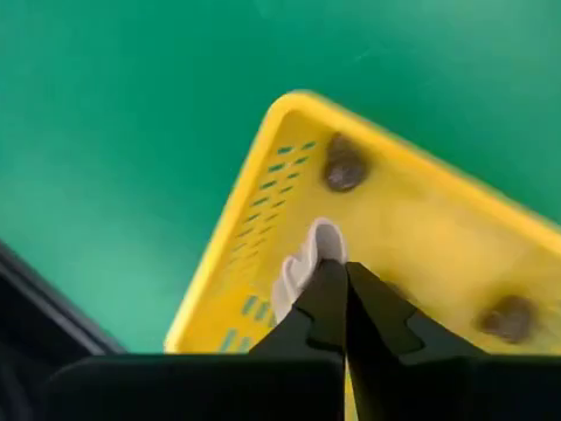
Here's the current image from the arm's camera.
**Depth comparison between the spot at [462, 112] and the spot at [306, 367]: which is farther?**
spot at [462, 112]

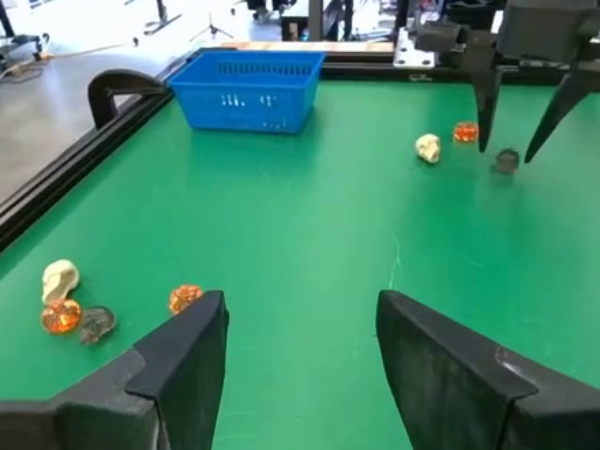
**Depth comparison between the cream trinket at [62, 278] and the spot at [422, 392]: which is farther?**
cream trinket at [62, 278]

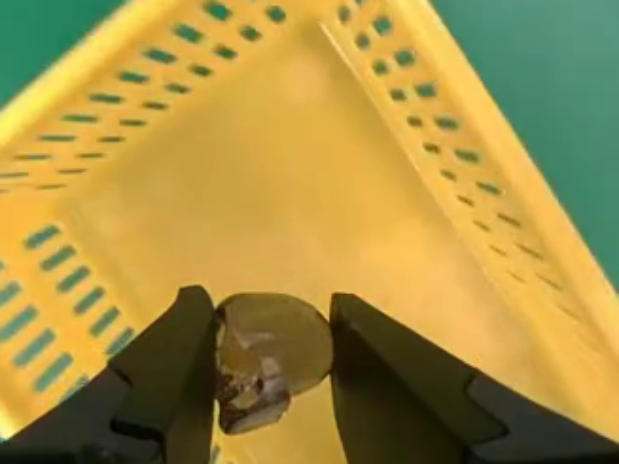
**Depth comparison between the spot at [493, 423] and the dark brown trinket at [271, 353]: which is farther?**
dark brown trinket at [271, 353]

